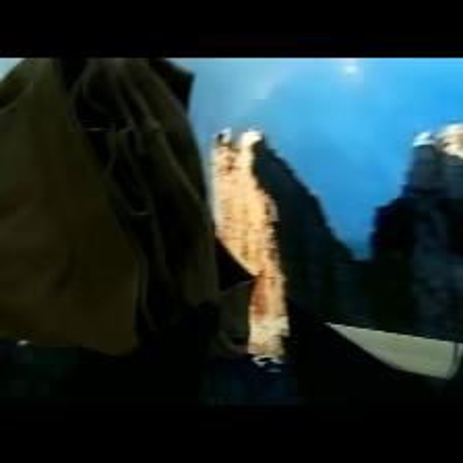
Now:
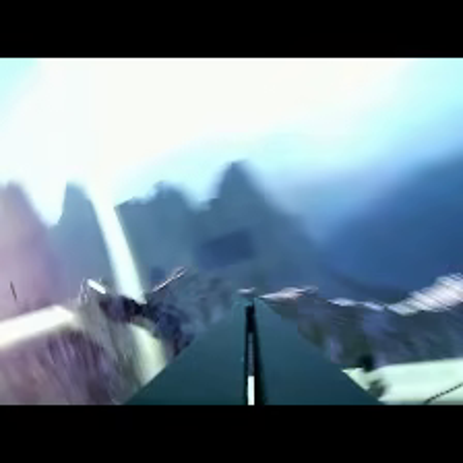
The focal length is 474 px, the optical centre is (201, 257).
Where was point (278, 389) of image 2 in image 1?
on the gripper
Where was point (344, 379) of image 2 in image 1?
on the gripper
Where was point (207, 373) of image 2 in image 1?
on the gripper
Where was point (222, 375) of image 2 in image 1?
on the gripper
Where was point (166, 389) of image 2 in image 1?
on the gripper
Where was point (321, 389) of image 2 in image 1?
on the gripper
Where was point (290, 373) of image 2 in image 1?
on the gripper
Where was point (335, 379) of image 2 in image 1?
on the gripper
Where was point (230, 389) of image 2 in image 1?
on the gripper
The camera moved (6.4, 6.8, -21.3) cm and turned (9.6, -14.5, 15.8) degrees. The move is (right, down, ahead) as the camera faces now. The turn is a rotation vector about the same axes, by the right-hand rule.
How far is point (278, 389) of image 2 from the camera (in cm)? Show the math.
In image 1: it moves with the camera, so can't triangulate
Depth by eye ≈ 11.1 cm
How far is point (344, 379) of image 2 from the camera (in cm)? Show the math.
In image 1: it moves with the camera, so can't triangulate
Depth by eye ≈ 11.0 cm
